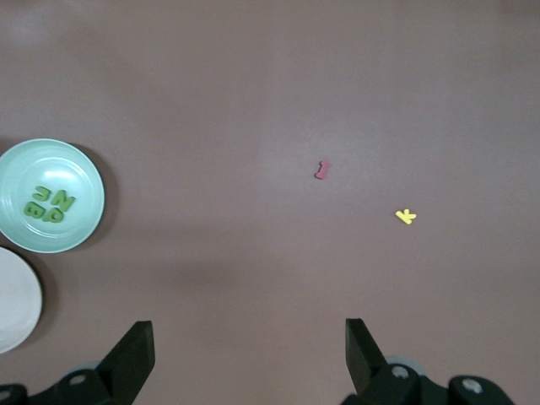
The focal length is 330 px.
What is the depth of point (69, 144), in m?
0.56
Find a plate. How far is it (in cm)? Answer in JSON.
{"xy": [51, 185], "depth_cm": 58.0}
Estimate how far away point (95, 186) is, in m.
0.58
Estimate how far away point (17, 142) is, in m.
0.58
